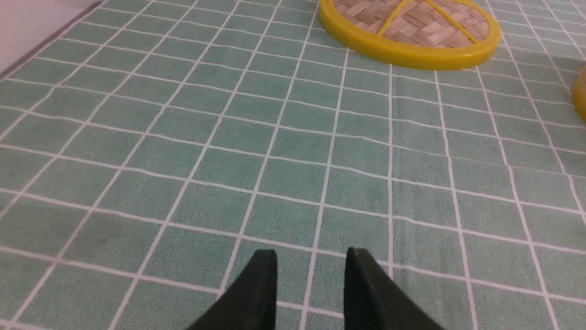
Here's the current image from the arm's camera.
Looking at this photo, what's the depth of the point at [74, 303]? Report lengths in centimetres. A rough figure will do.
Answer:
22
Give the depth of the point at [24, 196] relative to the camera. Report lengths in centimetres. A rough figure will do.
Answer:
26
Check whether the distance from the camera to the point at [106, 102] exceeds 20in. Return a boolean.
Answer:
False
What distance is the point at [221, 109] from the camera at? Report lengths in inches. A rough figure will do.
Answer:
14
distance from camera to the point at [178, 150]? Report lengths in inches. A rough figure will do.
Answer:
12
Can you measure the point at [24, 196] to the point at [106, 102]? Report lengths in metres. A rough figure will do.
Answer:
0.11
